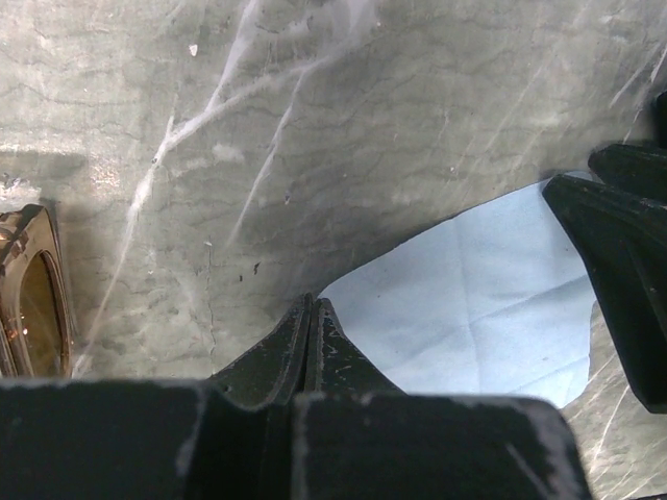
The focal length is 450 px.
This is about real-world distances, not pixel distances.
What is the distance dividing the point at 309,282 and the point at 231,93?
6.9 cm

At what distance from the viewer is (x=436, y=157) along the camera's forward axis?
152 mm

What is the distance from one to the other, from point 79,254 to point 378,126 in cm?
10.1

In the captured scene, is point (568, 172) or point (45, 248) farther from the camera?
point (568, 172)

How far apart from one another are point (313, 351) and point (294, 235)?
0.204ft

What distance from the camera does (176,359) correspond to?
0.164 meters

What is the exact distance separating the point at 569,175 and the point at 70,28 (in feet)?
0.520

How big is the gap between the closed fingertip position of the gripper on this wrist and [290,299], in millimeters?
18

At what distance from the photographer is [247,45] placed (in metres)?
0.122

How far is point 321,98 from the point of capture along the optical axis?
0.134 m

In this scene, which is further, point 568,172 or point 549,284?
point 549,284

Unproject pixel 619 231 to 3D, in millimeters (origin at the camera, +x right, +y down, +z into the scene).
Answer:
(88, -6, 137)

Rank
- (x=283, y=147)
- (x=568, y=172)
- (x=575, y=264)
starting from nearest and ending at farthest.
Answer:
(x=283, y=147) → (x=568, y=172) → (x=575, y=264)

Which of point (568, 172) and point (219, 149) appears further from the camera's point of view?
point (568, 172)

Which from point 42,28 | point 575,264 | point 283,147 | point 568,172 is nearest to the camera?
point 42,28

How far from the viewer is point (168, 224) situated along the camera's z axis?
140 mm

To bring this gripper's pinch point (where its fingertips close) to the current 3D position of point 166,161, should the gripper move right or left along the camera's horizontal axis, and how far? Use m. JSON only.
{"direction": "left", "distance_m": 0.043}

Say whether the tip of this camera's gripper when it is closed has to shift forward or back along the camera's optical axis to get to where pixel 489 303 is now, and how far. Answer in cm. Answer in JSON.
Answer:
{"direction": "forward", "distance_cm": 3.8}

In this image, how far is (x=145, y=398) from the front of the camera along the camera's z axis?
1.31 inches

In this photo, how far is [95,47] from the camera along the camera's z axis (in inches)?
4.48

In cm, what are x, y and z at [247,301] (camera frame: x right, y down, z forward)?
(-3.1, 1.8, 16.0)

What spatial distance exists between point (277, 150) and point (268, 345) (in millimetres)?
64

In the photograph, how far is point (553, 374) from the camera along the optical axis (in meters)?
0.221

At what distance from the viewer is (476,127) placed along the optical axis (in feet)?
0.493

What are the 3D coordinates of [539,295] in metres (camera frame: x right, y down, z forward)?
(0.089, 0.020, 0.193)

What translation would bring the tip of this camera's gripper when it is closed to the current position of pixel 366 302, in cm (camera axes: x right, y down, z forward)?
(1.9, 0.2, 2.2)

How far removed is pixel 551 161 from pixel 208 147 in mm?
121
